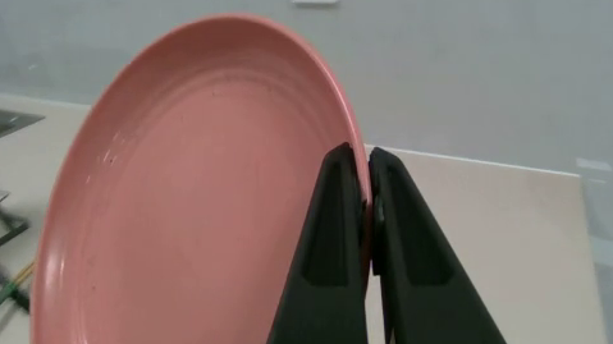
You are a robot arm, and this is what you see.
Prompt: Guess how far the spot at [195, 35] is from the lens. In m, please. No need to be exact.
Response: 0.16 m.

Prompt: Guess how far the spot at [3, 105] is from the lens. In m, please. No need to be exact.
Response: 1.23 m.

Prompt: Guess how far the spot at [541, 279] is from the lens. In m, please. No need to be exact.
Response: 0.48 m.

Prompt: Guess how far the spot at [74, 202] is from the lens. In m, please. No need to be exact.
Response: 0.19 m.

